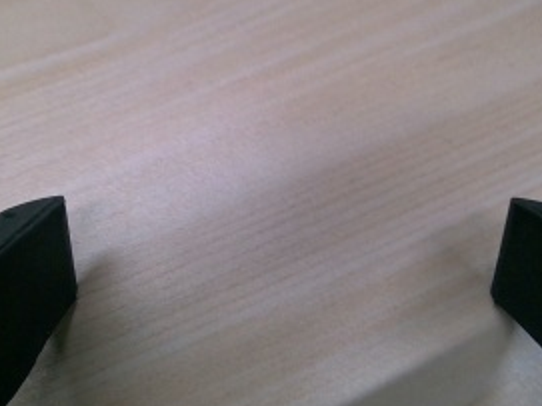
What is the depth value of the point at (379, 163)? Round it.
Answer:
13 cm
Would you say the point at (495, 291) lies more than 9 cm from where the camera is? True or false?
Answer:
true
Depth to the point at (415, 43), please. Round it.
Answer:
15 cm
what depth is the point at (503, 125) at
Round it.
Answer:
14 cm
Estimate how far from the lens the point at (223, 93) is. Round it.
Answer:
13 cm
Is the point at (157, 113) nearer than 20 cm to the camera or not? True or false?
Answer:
true
